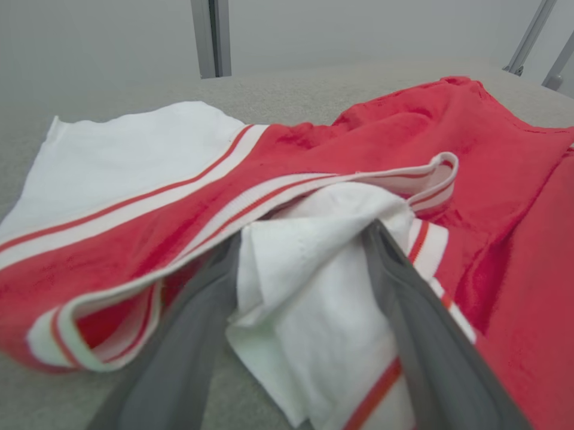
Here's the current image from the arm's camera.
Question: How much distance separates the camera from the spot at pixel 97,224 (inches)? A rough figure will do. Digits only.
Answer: 5

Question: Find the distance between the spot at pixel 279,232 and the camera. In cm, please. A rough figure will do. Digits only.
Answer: 10

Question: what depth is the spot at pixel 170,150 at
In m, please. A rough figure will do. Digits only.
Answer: 0.19

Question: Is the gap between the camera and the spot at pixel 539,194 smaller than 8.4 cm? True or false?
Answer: False

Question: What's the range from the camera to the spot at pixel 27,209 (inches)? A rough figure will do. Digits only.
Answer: 6

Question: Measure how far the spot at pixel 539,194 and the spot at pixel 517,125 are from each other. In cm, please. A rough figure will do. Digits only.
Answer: 13

